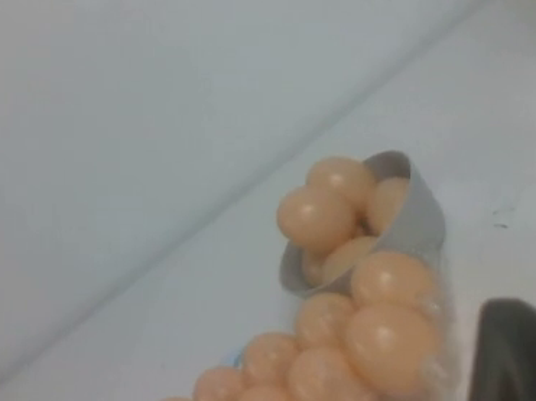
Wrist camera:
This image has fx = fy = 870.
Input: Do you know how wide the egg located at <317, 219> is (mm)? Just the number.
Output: 45
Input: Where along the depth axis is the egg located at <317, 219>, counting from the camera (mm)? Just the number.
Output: 534
